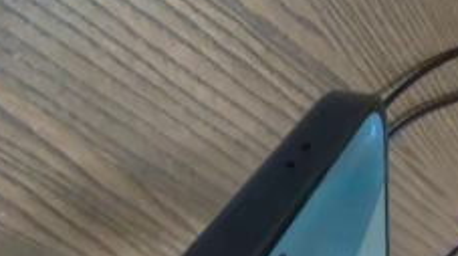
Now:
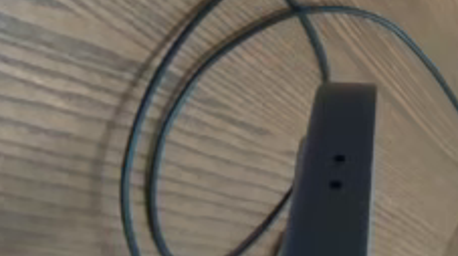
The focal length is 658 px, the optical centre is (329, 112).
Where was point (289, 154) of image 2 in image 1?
[457, 221]
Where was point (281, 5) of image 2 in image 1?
out of view
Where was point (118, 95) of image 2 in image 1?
hidden
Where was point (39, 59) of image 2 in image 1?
[292, 74]
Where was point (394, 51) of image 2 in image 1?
out of view
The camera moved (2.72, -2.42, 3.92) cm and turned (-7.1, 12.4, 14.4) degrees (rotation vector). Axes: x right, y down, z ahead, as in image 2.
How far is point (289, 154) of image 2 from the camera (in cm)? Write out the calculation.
In image 1: (457, 221)
Lens distortion: small
With the camera's turn undone = (457, 221) rotated by (7.1, -12.4, -14.4) degrees = (326, 121)
Parallax in x = 326 − 289 = 37 px
Pixels from centre = 326 − 329 = -3 px
Depth = (focal length × move right − pixels from centre × move ahead) / parallax = (658 × 2.72 − (-3) × 3.92) / 37 = (1789.76 − (-11.76)) / 37 = 1801.52 / 37 = 48.7 cm
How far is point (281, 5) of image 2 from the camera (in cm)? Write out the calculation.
In image 1: out of view, so can't triangulate
Depth ≈ 41.9 cm
